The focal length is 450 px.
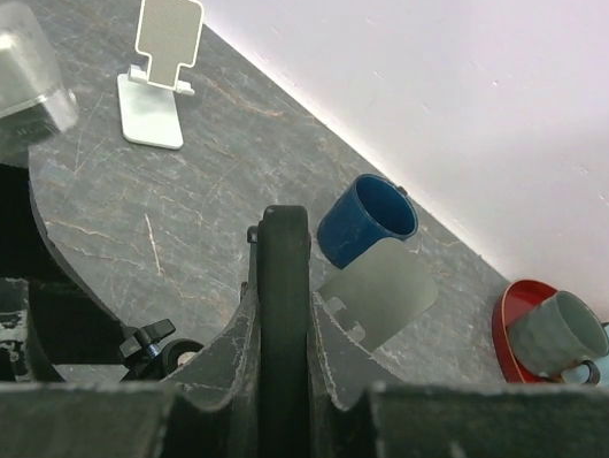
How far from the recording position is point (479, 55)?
2.015 feet

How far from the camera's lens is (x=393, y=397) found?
3.3 cm

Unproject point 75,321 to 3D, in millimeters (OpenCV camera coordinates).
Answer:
(-106, 43, 203)

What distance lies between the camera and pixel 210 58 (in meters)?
0.66

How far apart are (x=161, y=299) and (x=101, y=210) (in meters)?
0.10

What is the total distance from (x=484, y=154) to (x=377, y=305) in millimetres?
409

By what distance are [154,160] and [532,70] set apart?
49.6 centimetres

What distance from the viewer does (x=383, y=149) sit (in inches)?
28.79

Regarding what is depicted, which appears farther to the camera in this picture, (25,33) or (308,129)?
(308,129)

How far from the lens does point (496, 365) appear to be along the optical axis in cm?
57.5

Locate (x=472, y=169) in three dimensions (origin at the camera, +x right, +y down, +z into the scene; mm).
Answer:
(257, -90, 693)

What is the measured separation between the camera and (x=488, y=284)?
0.68m

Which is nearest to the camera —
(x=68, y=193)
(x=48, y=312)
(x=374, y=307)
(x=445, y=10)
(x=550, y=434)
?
(x=550, y=434)

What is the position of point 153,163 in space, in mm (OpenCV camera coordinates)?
(-161, -69, 474)

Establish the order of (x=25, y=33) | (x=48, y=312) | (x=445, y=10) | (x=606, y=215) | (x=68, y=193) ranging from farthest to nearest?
(x=606, y=215) > (x=445, y=10) > (x=68, y=193) > (x=48, y=312) > (x=25, y=33)

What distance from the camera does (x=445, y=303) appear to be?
596mm

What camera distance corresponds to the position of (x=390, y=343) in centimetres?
49.8

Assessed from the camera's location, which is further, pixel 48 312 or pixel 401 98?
pixel 401 98

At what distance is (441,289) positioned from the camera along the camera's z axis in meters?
0.61

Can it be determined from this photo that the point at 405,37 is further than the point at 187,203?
Yes

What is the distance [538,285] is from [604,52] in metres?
0.34

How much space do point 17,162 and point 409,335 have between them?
0.45 meters

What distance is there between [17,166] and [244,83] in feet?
1.77
